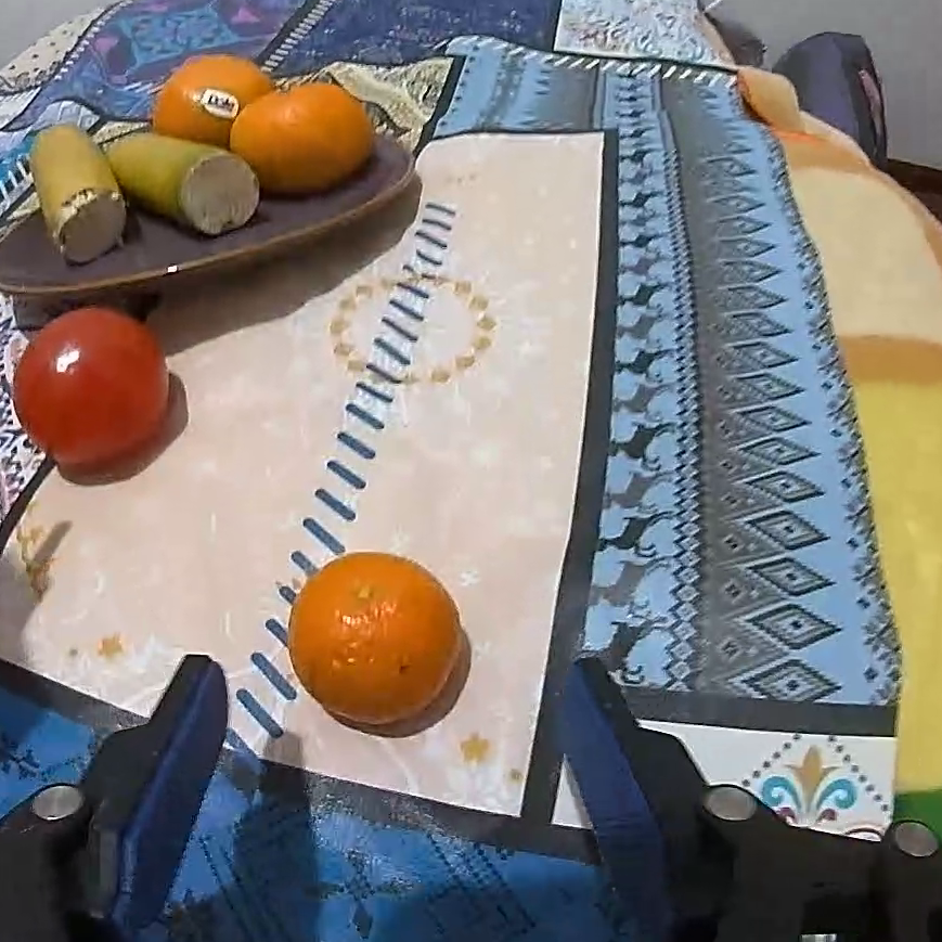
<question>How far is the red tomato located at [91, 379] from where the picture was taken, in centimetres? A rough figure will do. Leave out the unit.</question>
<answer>17</answer>
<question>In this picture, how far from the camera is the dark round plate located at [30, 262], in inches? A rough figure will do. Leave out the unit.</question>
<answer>10</answer>
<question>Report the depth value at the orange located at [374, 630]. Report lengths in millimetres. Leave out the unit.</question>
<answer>133</answer>
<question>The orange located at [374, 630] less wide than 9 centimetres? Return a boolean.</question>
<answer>True</answer>
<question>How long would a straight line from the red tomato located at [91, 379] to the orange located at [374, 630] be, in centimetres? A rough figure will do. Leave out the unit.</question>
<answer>11</answer>
